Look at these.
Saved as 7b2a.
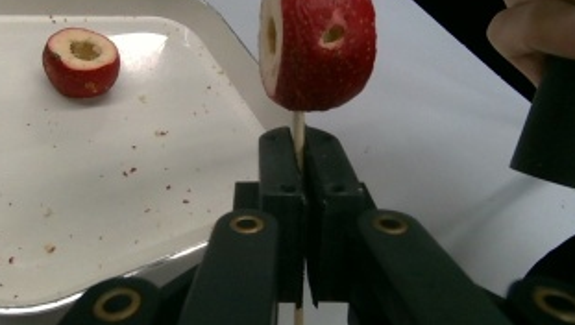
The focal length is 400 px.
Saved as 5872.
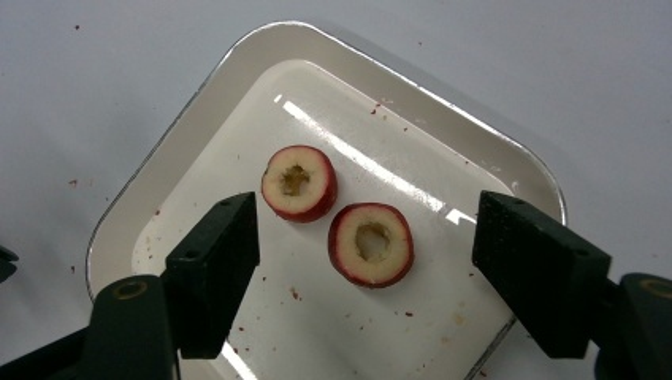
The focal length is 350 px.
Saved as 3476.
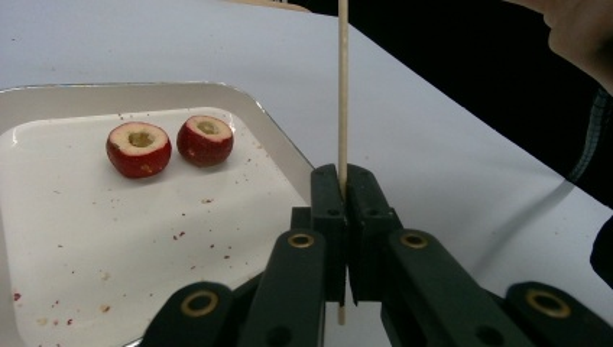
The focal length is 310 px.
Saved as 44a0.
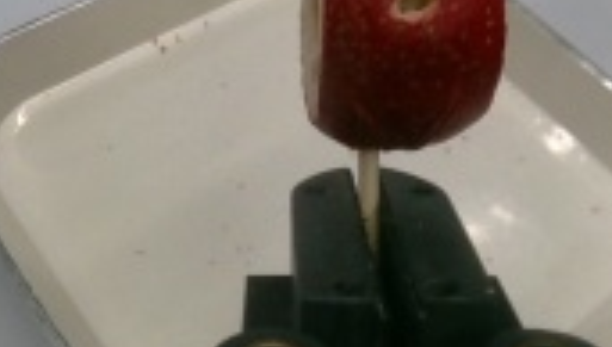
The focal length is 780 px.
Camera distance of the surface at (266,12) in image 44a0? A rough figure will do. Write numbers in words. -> Twenty-three centimetres
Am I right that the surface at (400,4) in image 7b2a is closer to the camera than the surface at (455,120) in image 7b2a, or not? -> Nope
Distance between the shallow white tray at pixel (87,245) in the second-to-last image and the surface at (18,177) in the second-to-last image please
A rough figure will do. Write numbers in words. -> Five centimetres
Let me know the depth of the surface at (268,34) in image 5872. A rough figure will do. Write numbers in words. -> Fifteen centimetres
